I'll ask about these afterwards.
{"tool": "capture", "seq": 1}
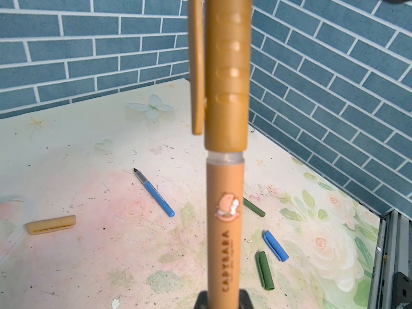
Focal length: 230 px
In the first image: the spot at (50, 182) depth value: 0.394 meters.
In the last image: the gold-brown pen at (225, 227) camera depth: 0.064 meters.
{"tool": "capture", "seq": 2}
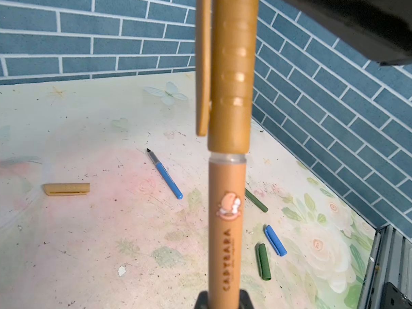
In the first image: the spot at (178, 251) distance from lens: 0.361 meters.
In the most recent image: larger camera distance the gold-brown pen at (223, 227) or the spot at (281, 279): The spot at (281, 279).
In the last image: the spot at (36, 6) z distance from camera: 0.424 meters.
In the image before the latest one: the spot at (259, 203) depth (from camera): 0.479 meters.
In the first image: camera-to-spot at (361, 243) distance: 0.471 meters.
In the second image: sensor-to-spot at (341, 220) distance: 0.542 meters.
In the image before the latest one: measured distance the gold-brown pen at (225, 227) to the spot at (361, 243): 0.554 meters.
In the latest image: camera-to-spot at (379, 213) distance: 0.612 meters.
